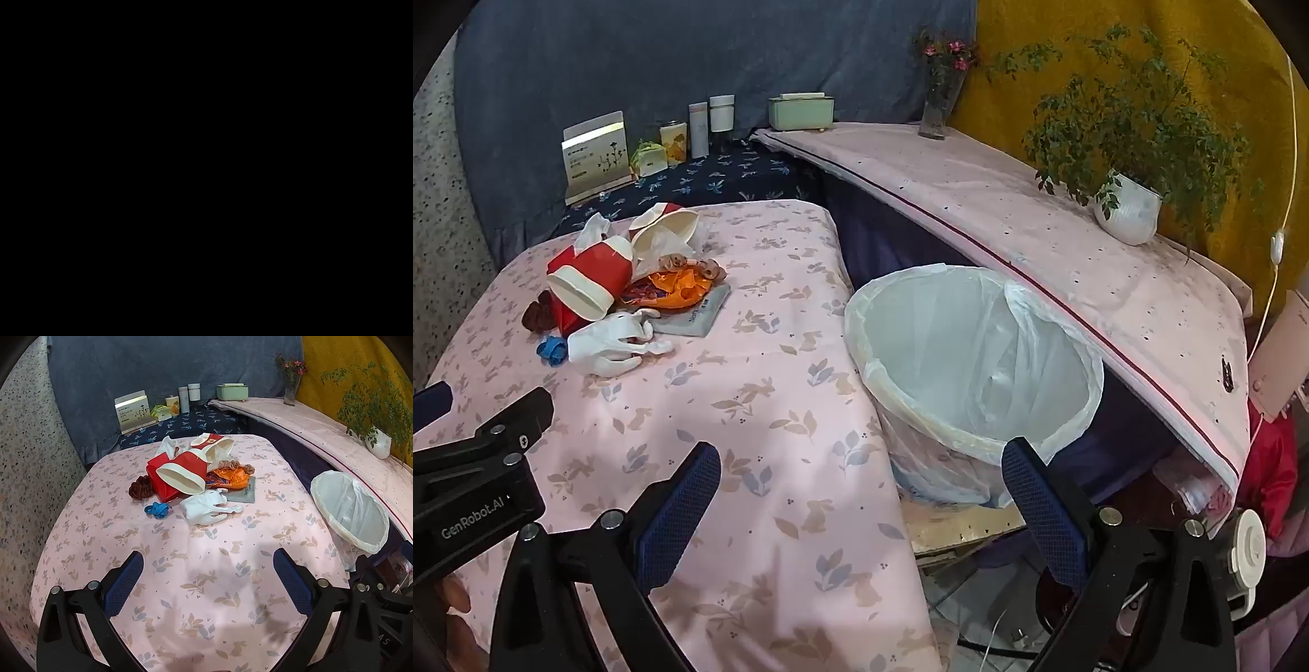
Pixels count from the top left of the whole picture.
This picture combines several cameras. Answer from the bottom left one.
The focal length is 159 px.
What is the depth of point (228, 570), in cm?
21.5
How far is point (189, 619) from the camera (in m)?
0.166
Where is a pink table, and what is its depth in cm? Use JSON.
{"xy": [196, 584], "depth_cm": 20.3}
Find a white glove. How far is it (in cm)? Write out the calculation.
Location: (206, 509)
Edges: (205, 490), (217, 522)
Size in pixels = sqrt((217 - 205)^2 + (522 - 490)^2) = 34 px
True size: about 5.9 cm
Depth = focal length * true size / size in pixels = 159 * 5.9 / 34 = 27.6 cm
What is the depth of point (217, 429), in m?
0.783
